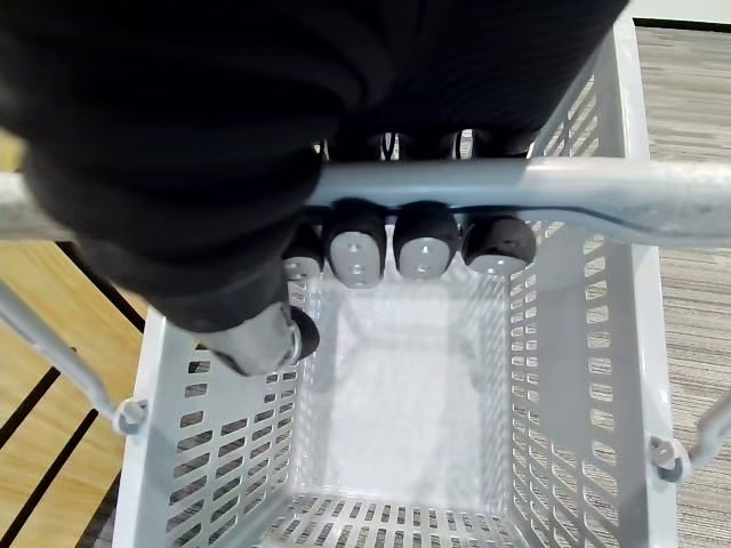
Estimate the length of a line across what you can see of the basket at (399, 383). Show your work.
True span ≈ 24.7 cm
Edges: (136, 383), (667, 383)
Span in pixels = 667 - 136 = 531 px
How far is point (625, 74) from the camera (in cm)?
16.6
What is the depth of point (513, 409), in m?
0.322
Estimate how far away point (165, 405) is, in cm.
18.6
